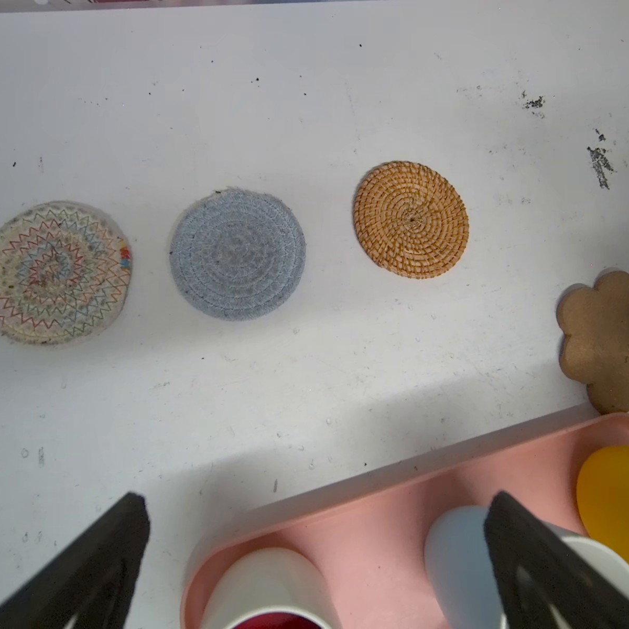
The rattan coaster located at column 55, row 258: how do the jaws need to move on all three axes to get there? No need to be exact. Tell me briefly.

Travel 19 cm left, 0 cm up and 19 cm forward.

Determine whether the brown flower-shaped cork coaster located at column 615, row 322 is within 16 cm of the end-effector fingertips. Yes or no?

no

How far the fingers are from the grey-blue coaster located at column 237, row 250? No need to be exact. Tell me briefly.

My estimate: 22 cm.

